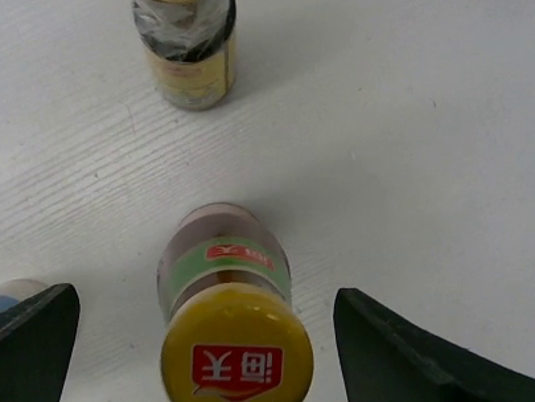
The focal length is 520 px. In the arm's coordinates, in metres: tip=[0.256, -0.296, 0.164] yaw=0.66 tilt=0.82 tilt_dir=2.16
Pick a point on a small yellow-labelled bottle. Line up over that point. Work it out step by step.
Small yellow-labelled bottle: pixel (237, 349)
Going straight down, the gripper lands at: (205, 297)
Error right in the image: about 0.005 m
Error up in the image: about -0.003 m
Image right, in the arm's axes = (cos(yaw), sin(yaw)) = (cos(0.66), sin(0.66)) = (0.790, 0.613)
Image up, in the arm's axes = (-sin(yaw), cos(yaw)) = (-0.613, 0.790)
Move = error right * image right + error up * image up = 0.005 * (0.790, 0.613) + (-0.003) * (-0.613, 0.790) = (0.006, 0.001) m
Goal = tip + move = (0.256, -0.296) + (0.006, 0.001) = (0.262, -0.295) m
Length of the move = sqrt(0.006^2 + 0.001^2) = 0.006 m
Lined up already (within 0.02 m)? 0.006 < 0.02, so yes
